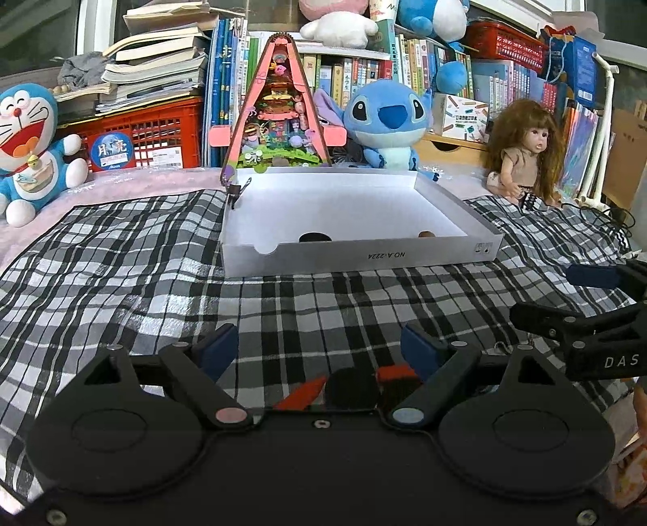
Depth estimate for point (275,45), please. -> I'd estimate 35.7 cm.
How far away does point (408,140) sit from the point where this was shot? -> 46.4 cm from the camera.
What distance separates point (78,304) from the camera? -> 19.6 cm from the camera.
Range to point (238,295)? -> Depth: 23.8 cm.
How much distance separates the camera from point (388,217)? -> Its depth is about 38.1 cm.
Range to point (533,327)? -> Around 15.1 cm.
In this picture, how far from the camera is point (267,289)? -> 24.8 cm.
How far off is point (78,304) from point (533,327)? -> Close to 34.6 cm.
